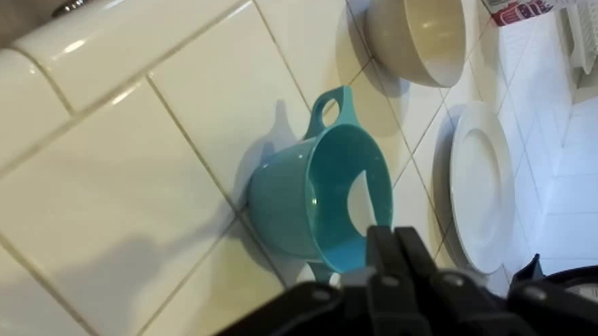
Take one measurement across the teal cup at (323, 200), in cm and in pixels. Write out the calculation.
Physical size ≈ 9.8 cm
Edges: (279, 252), (375, 142)
Apparent size = √((375 − 279)² + (252 − 142)²) = 146 px
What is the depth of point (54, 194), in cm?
22.9
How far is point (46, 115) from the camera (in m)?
0.227
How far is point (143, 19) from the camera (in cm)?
27.1
